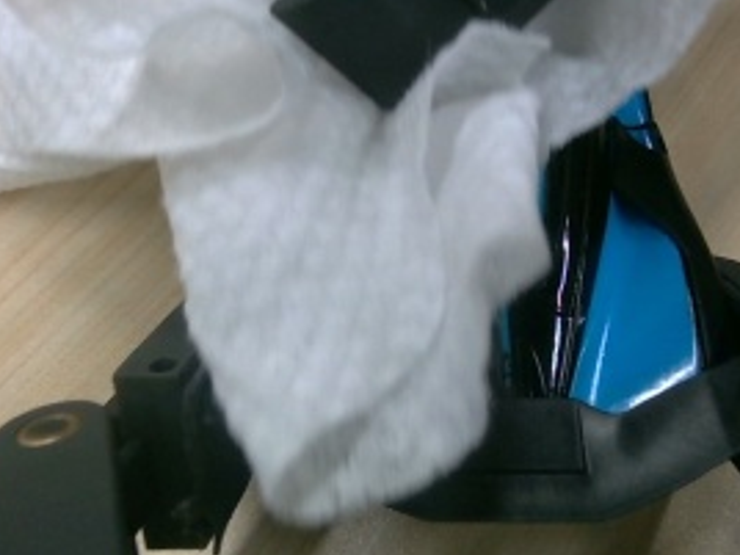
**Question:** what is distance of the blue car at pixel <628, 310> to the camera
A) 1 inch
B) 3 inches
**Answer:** B

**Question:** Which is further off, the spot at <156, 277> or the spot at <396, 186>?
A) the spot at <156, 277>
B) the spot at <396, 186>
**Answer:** A

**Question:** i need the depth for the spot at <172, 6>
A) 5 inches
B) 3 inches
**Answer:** B

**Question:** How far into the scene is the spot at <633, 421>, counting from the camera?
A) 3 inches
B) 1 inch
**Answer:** A

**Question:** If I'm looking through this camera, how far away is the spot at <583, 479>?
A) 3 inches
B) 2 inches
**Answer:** A

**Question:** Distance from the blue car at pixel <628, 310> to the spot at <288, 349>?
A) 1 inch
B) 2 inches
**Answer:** B

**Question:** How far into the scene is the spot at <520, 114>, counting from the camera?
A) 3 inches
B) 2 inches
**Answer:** A

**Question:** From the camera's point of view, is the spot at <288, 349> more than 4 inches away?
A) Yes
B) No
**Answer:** B

